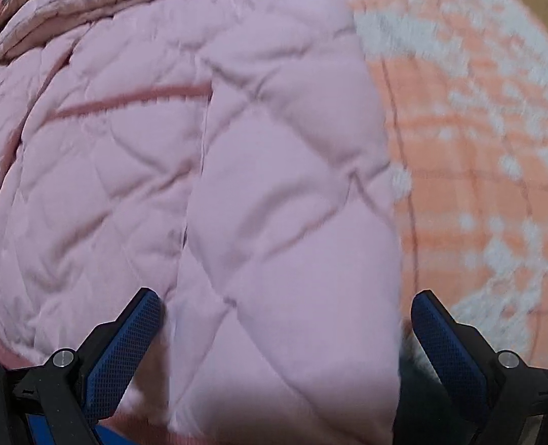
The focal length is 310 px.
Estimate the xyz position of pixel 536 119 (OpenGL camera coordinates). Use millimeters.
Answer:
(188, 71, -154)

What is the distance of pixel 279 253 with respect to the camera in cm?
10.5

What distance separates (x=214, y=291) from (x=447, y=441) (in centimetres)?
12.4

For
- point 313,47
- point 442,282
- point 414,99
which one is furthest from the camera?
point 414,99

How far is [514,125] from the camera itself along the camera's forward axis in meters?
0.155

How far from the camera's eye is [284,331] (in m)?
0.092

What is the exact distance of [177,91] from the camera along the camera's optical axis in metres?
0.157

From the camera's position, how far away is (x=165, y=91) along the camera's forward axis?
0.159 m

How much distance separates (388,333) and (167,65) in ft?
0.632

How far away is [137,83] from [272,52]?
89mm

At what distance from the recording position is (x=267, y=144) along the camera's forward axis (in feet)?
0.424

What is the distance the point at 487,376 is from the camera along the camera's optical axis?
58 mm

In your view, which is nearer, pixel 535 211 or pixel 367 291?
pixel 367 291

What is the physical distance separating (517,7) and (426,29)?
0.617 ft

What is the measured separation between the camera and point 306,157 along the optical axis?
4.90 inches

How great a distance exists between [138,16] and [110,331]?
0.290 m

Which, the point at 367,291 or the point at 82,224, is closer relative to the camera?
the point at 367,291

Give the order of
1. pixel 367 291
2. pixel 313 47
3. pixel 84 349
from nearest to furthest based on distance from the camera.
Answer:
pixel 84 349, pixel 367 291, pixel 313 47

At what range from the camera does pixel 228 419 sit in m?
0.083

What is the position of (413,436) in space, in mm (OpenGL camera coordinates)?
(59, -95, -102)

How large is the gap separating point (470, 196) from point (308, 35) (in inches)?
5.10

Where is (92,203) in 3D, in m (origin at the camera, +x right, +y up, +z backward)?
(-0.087, 0.008, -0.132)

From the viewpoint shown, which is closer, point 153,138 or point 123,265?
point 123,265
